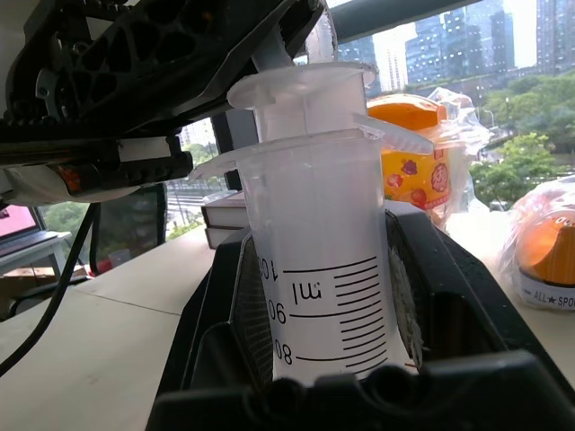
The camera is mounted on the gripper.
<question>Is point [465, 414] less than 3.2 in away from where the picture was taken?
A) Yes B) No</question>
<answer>A)</answer>
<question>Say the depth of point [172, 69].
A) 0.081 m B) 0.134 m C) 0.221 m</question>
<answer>A)</answer>
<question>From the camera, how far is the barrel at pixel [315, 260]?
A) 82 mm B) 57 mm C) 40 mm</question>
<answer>A)</answer>
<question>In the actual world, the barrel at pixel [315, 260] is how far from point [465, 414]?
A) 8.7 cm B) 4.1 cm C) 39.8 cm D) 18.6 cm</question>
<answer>B)</answer>
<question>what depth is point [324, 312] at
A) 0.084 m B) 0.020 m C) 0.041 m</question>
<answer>A)</answer>
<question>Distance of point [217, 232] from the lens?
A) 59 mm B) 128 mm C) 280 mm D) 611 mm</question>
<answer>D)</answer>
